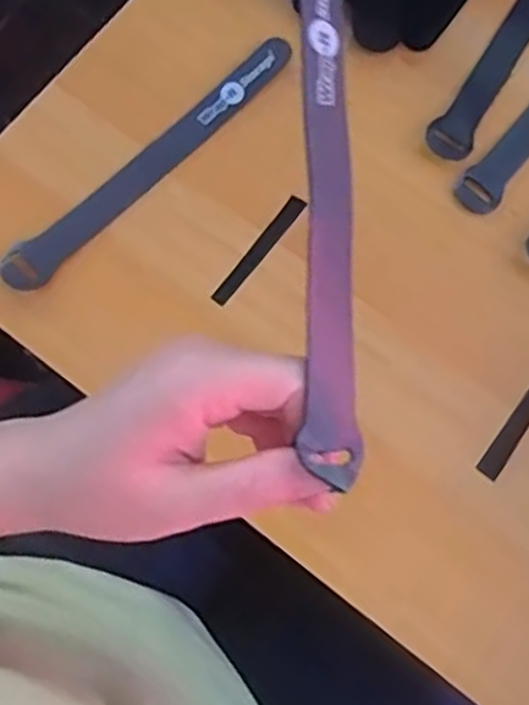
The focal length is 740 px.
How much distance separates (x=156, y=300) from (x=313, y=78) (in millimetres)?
175

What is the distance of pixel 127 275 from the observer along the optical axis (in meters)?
0.394

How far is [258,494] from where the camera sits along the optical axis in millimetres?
256

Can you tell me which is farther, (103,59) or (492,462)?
(103,59)

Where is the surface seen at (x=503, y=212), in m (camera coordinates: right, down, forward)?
(0.133, -0.078, 0.395)

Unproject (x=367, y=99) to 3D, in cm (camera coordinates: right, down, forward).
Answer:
(5.7, -14.2, 39.5)

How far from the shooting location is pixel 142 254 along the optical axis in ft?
1.304

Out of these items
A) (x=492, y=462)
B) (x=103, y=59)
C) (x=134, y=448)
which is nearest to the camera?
(x=134, y=448)

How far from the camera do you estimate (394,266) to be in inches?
15.80

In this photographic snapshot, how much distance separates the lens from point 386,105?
15.67 inches

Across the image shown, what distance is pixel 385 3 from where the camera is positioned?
16.01 inches

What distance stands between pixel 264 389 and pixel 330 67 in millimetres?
116

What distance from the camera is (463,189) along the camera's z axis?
0.397 m

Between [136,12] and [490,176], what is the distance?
9.00 inches

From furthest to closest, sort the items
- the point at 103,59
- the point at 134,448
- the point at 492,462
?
the point at 103,59, the point at 492,462, the point at 134,448

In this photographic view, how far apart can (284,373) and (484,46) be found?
283 millimetres

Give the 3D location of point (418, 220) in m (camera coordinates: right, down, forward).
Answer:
(0.085, -0.074, 0.398)

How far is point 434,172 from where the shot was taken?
39.7cm

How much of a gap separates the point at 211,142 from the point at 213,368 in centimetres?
19.7

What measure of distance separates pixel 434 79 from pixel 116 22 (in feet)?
0.623

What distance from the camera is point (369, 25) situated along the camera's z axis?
1.338ft

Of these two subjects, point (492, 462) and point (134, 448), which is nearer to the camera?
point (134, 448)
